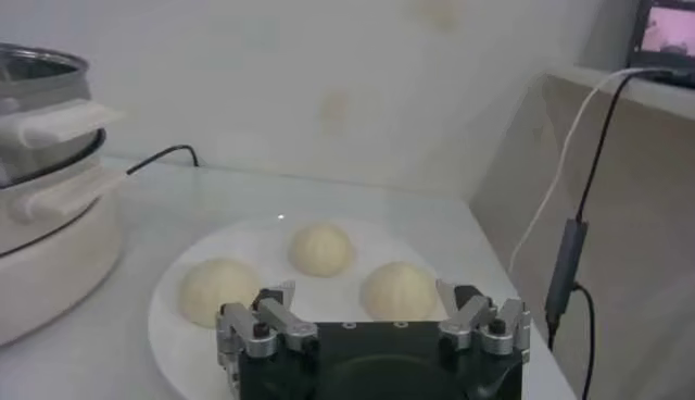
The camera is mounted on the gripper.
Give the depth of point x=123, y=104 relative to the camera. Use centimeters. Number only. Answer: 63
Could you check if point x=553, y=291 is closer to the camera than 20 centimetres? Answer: No
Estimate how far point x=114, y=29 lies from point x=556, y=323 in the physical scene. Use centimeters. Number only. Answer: 83
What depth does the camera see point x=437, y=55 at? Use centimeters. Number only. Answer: 60
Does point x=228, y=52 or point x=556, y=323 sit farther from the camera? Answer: point x=228, y=52
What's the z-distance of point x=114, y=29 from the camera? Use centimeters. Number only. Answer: 60
